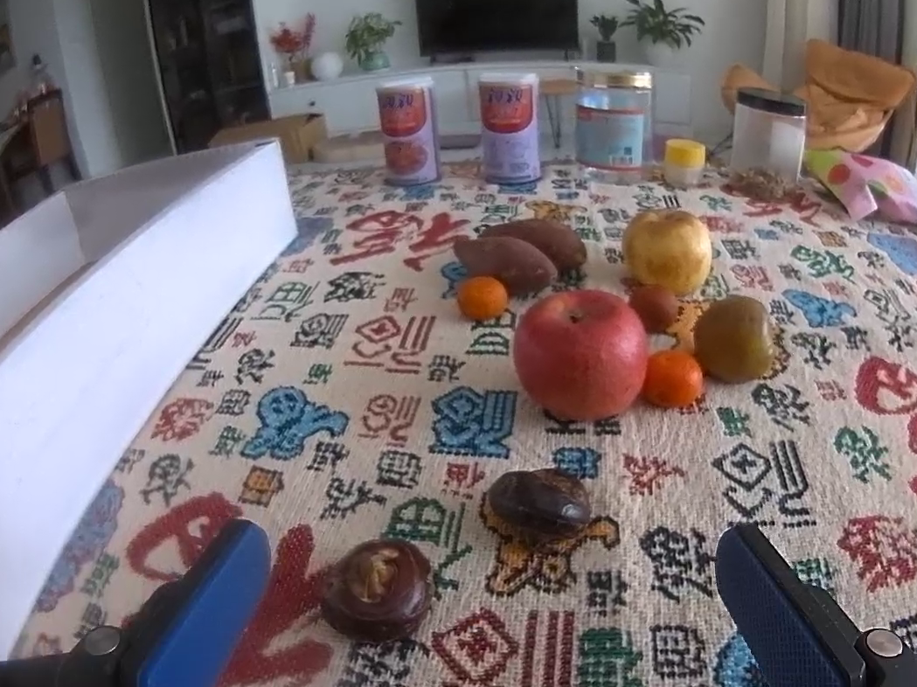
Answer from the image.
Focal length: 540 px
how wide would u say the big red apple at x=581, y=343 is
(in metres) Leave out the unit. 0.064
Taking depth into account, what's the distance between the long white box at x=52, y=403 and the big red apple at x=581, y=343 in metres? Leave out the unit. 0.263
